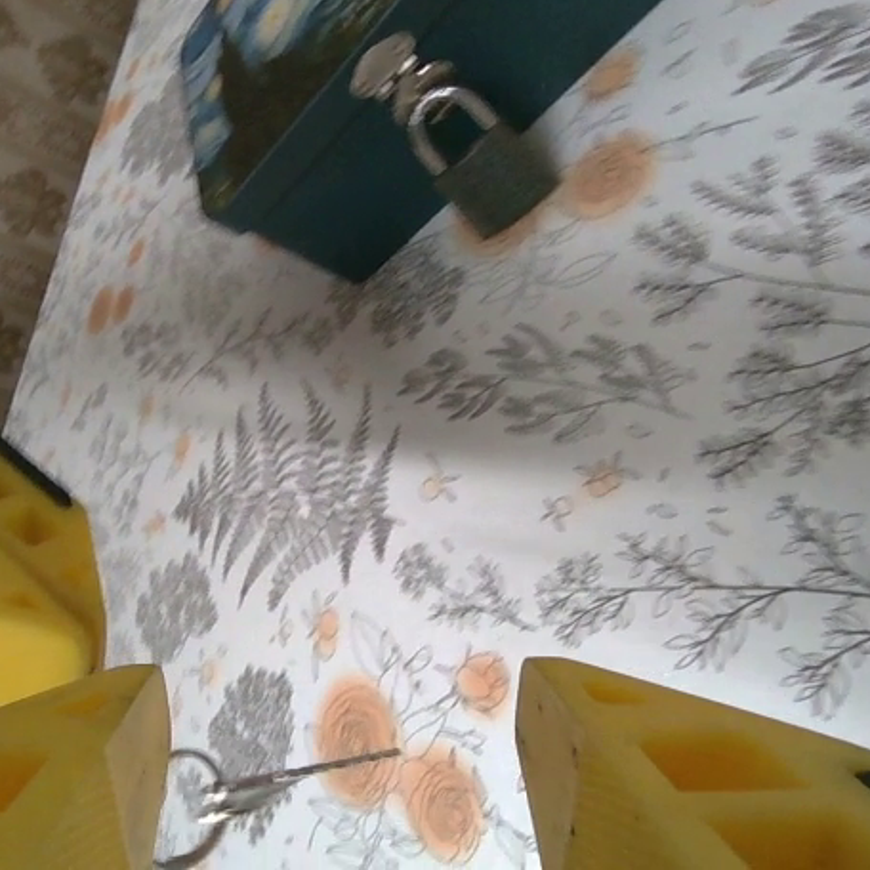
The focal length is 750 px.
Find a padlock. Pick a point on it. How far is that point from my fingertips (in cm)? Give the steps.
Where the fingertips would meet: pixel (343, 695), depth ≈ 9.3 cm
Padlock: pixel (495, 184), depth ≈ 24.7 cm
Ahead = object depth - fingertip depth = 24.7 - 9.3 = 15.4 cm
Right of the fingertips ≈ 5.2 cm
Down from the fingertips ≈ -11.1 cm
Distance = √(ahead² + right² + down²) = √(15.4² + 5.2² + (-11.1)²) = 19.7 cm
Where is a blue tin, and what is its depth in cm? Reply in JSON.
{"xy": [304, 165], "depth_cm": 25.8}
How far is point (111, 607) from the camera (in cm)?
41.2
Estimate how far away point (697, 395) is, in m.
0.20
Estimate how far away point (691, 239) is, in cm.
20.8
